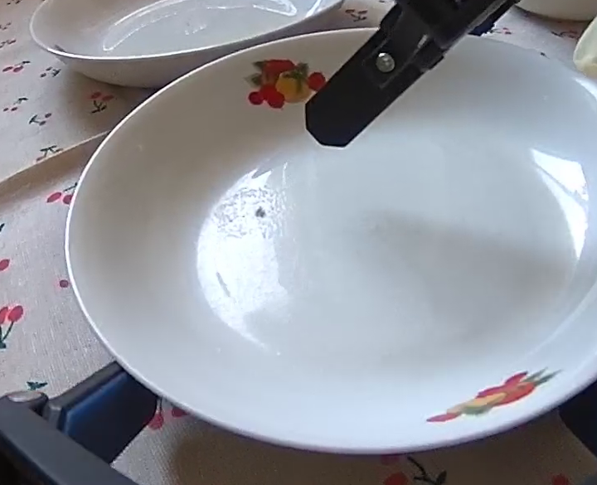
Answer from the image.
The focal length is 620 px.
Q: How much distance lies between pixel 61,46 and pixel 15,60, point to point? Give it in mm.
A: About 62 millimeters
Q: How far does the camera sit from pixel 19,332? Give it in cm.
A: About 18.3 centimeters
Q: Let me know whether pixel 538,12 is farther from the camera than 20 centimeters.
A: Yes
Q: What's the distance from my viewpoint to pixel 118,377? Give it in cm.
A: About 12.6 centimeters
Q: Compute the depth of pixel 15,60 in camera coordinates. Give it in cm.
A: About 33.4 centimeters
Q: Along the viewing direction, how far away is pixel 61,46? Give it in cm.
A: About 29.4 centimeters
